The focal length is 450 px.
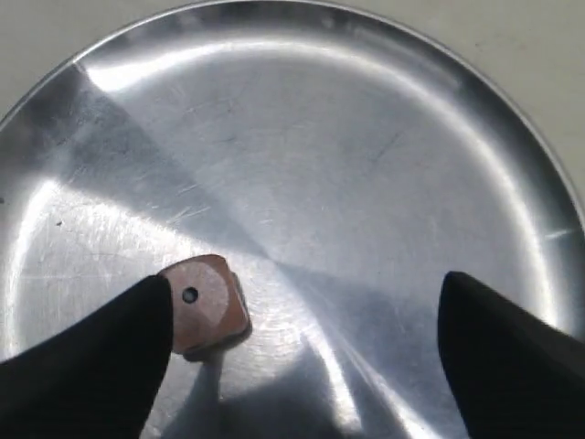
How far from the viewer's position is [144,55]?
0.220 metres

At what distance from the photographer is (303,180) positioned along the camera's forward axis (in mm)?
205

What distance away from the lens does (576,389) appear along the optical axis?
0.065 metres

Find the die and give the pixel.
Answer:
[207,306]

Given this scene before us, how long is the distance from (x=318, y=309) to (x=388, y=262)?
37mm

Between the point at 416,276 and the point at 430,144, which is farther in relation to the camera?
the point at 430,144

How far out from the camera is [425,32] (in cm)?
23.8

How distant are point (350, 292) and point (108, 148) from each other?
0.414ft

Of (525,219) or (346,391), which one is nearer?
(346,391)

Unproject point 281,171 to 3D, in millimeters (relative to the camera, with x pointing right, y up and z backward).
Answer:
(-4, 14, -206)

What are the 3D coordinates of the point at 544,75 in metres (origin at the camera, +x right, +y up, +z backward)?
(0.128, 0.063, -0.230)

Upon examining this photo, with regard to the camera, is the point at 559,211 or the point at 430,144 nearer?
the point at 559,211

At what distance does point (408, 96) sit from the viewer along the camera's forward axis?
0.223m

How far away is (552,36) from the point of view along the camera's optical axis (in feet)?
0.785

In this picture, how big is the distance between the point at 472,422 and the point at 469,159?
0.170m

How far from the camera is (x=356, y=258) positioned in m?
0.193

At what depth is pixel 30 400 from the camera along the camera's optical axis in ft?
0.200

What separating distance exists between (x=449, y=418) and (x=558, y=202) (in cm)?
15.8
